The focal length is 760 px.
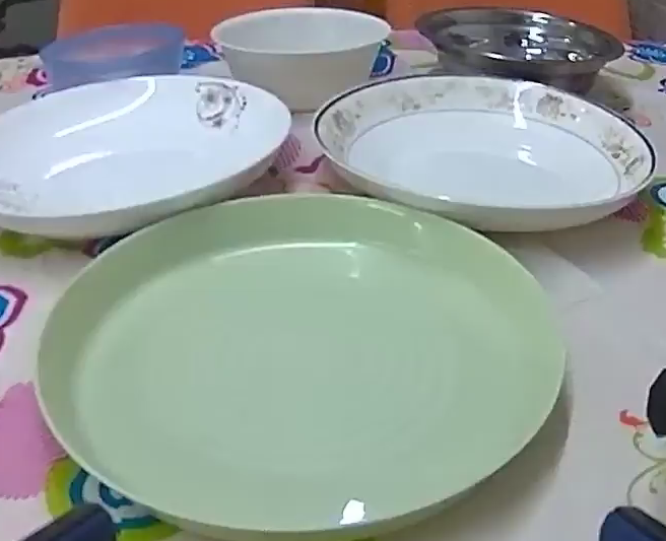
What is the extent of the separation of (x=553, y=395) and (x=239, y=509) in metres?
0.104

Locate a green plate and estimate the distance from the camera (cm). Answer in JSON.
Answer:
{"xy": [301, 365], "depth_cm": 27.0}

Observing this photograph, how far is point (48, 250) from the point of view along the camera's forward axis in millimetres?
340

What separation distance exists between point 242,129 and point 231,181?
0.100m

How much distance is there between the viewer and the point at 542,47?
20.83 inches

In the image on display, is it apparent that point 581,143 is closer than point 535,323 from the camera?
No

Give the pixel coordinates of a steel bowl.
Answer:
(519, 46)

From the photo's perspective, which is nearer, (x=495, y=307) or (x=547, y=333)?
(x=547, y=333)

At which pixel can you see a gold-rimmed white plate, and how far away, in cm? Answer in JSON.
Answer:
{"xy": [485, 149], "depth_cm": 43.4}

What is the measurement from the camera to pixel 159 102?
17.71 inches

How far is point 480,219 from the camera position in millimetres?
320

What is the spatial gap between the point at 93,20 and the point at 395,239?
2.773 ft

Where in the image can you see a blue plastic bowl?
(115, 53)

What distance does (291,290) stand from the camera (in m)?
0.311

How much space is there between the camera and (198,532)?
19.4 cm

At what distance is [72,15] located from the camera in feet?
3.276

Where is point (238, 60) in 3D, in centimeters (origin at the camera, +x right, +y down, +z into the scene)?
(-5.9, -13.0, 45.3)

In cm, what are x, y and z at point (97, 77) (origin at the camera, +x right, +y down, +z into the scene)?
(-14.8, -12.3, 45.2)

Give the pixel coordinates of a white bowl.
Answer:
(301,53)

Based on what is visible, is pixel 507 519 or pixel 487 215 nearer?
pixel 507 519

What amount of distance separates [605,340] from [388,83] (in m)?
0.223

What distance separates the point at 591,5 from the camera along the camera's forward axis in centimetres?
105.0
